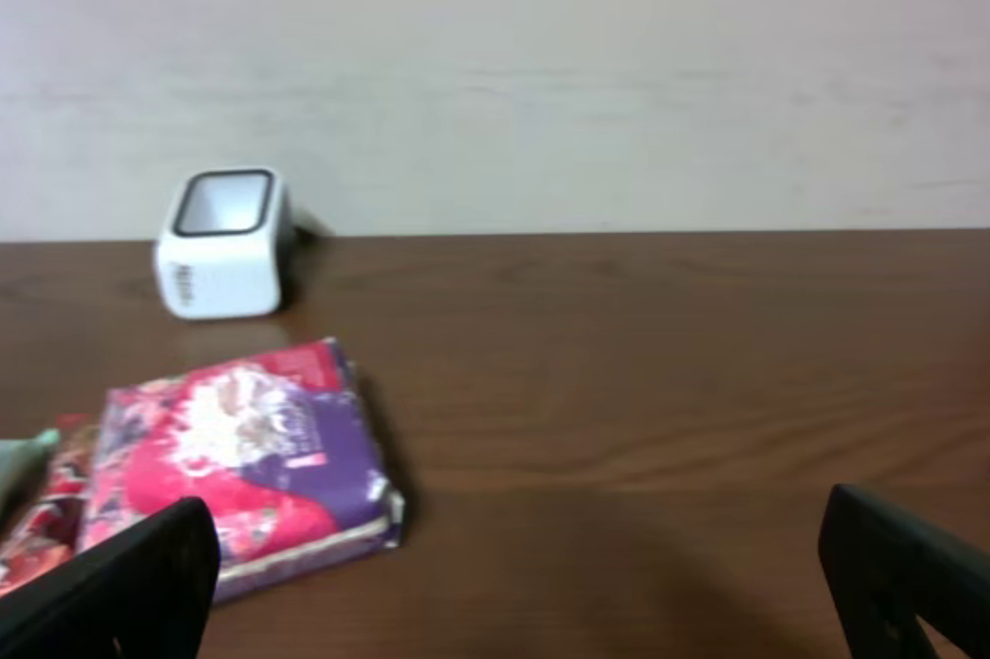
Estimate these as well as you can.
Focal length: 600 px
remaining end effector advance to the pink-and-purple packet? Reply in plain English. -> To be level with the pink-and-purple packet, the gripper must still advance 151 millimetres.
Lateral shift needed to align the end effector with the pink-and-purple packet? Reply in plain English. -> I need to move sideways to line up with the pink-and-purple packet, and the move is 120 millimetres to the left.
